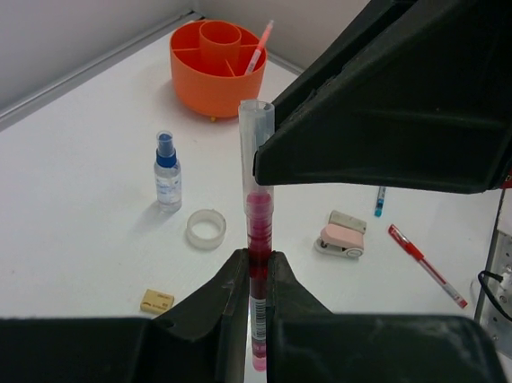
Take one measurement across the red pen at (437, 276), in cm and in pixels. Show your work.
True span ≈ 14.9 cm
Endpoints: (389, 227), (467, 306)
Apparent span = sqrt((467 - 389)^2 + (306 - 227)^2) = 111 px
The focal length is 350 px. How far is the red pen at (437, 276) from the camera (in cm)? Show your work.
Depth = focal length * true span / apparent span = 350 * 14.9 / 111 = 47.0 cm
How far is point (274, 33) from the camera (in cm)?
75.7
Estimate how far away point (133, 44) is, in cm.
67.1
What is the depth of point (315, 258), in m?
0.476
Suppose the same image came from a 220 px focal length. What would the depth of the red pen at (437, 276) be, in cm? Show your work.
Depth = focal length * true span / apparent span = 220 * 14.9 / 111 = 29.5 cm
